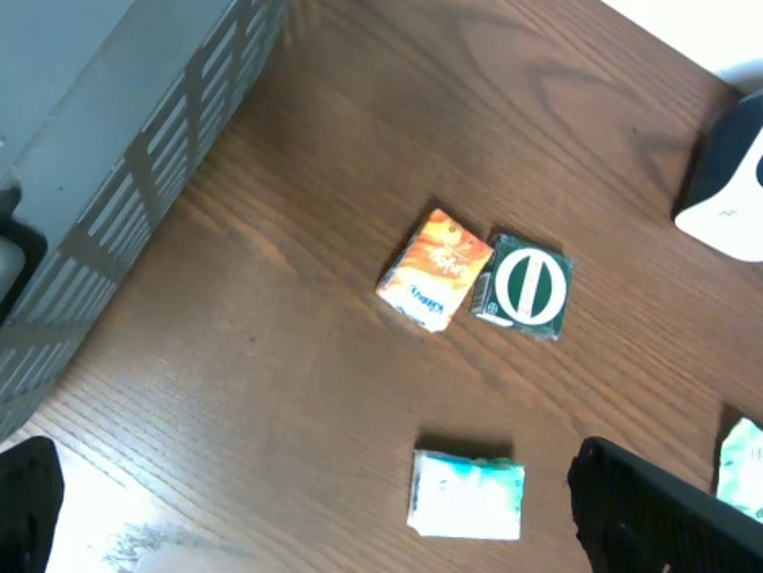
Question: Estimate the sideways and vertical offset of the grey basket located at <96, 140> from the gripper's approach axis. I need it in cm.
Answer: Left: 7.1 cm, then up: 3.8 cm

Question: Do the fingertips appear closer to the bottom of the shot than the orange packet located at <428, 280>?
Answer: Yes

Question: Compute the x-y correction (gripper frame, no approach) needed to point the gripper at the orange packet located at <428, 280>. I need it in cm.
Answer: Right: 8.1 cm, then down: 8.9 cm

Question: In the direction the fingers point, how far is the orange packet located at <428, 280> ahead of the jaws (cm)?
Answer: Around 26.1 cm

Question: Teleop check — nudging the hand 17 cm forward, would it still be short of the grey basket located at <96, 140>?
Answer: No

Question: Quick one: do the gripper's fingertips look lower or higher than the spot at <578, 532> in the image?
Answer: Higher

